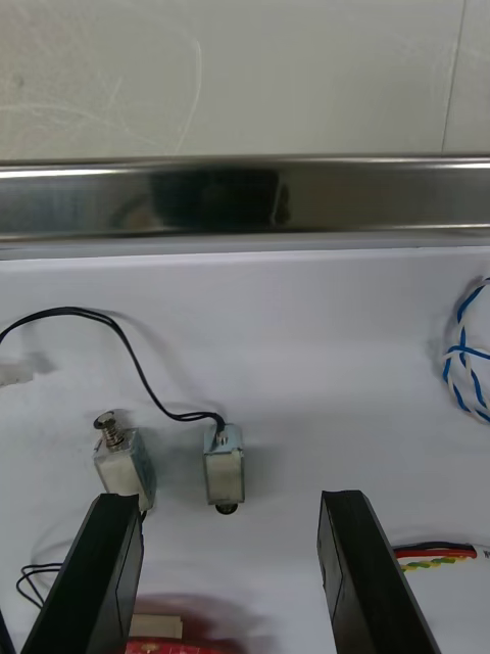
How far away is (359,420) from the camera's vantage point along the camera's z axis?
117 mm

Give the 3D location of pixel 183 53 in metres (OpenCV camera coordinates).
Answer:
(-0.011, -0.054, 0.081)

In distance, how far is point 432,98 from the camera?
8.7cm

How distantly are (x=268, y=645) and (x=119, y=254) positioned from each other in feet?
0.544

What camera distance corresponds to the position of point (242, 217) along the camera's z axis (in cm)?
6.3

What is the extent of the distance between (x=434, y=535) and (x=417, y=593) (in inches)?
1.22

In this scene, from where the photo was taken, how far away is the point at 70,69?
0.267ft

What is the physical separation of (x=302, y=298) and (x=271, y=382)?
0.083 feet

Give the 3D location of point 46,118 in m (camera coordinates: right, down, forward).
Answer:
(-0.040, -0.042, 0.084)

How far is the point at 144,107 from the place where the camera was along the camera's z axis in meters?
0.085

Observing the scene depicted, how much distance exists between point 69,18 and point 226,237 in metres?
0.057

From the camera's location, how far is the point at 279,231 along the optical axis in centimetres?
6.4

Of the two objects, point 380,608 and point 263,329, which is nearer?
point 380,608

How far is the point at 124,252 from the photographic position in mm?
93

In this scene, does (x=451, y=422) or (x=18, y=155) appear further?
(x=451, y=422)

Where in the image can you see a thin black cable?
(132,358)

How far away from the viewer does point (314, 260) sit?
97 millimetres
